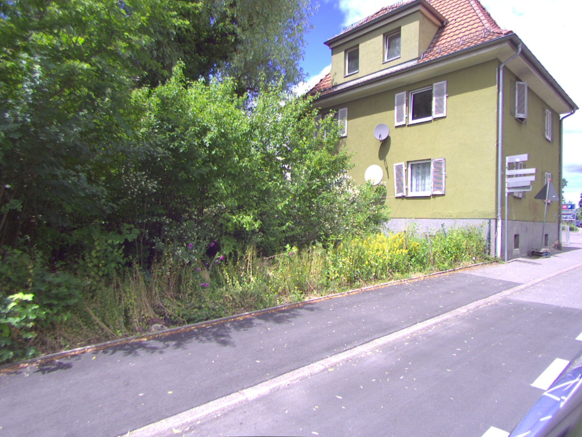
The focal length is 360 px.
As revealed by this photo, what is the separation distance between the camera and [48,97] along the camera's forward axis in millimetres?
3412

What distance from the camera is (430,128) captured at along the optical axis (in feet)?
45.7

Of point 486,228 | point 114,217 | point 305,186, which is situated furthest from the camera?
point 486,228

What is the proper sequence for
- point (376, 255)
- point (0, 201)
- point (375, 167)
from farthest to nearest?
1. point (375, 167)
2. point (376, 255)
3. point (0, 201)

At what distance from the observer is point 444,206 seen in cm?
1357

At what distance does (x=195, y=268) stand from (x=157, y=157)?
182cm

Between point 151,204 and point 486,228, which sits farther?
point 486,228

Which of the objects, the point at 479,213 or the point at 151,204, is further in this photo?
the point at 479,213

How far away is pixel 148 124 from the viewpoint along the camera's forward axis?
6358mm

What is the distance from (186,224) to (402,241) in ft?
18.4

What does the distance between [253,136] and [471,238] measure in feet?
27.4

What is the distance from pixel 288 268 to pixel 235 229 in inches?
50.5

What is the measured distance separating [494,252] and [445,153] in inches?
145

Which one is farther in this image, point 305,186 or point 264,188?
point 305,186

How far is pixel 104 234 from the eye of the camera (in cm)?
523

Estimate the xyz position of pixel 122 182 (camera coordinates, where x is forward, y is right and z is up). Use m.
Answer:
(5.42, -2.62, 0.53)

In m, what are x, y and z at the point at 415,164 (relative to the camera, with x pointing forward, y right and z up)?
(14.68, 4.91, 2.08)

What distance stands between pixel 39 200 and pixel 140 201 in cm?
150

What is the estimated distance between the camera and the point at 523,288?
814cm

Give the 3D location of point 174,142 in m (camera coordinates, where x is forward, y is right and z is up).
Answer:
(5.64, -1.87, 1.17)

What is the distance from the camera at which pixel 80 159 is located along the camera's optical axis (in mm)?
4311

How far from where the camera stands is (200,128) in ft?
21.1

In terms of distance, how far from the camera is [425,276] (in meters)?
8.83
